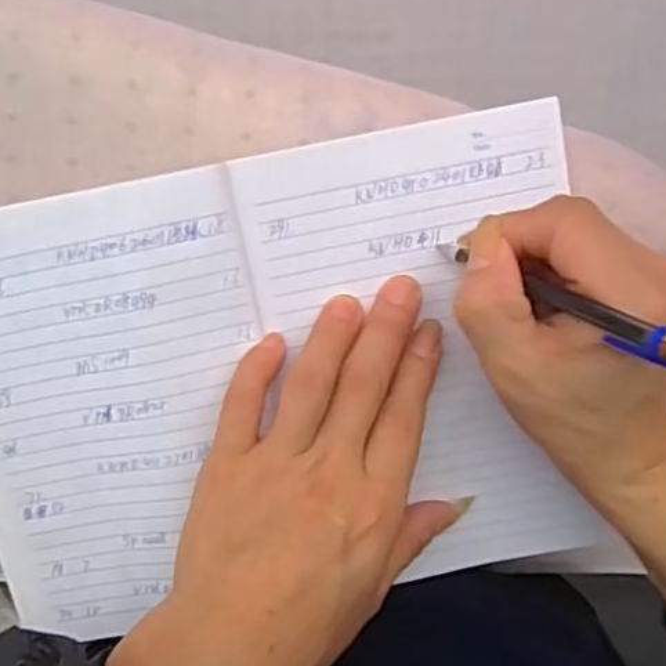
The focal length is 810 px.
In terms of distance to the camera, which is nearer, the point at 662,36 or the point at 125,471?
the point at 125,471

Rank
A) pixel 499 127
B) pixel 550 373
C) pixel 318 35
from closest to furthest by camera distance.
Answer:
pixel 550 373 < pixel 499 127 < pixel 318 35

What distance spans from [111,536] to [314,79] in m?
0.23

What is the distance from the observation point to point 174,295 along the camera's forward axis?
34.0 centimetres

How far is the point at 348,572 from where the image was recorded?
1.003ft

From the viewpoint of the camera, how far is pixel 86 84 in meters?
0.34

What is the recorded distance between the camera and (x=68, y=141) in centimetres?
34.2

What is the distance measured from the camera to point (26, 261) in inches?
13.28

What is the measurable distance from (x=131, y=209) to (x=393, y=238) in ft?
0.36

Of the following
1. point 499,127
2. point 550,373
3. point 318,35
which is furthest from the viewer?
point 318,35

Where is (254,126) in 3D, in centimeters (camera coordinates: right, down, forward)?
(-3.4, -8.7, 34.6)

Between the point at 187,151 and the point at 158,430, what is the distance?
0.12 metres

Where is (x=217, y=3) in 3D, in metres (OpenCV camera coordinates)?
(-0.073, -0.204, 0.509)

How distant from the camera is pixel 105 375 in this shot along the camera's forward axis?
1.142 ft

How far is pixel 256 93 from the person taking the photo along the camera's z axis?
348mm

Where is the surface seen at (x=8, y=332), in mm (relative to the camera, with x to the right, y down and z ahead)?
(-143, 0, 347)

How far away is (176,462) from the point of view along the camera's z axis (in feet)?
1.16

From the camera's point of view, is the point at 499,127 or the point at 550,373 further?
the point at 499,127

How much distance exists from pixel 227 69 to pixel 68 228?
96 mm

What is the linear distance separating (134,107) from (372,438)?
0.17m

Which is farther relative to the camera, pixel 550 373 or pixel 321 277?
pixel 321 277

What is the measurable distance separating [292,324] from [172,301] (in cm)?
5.3

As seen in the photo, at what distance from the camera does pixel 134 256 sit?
33.4cm
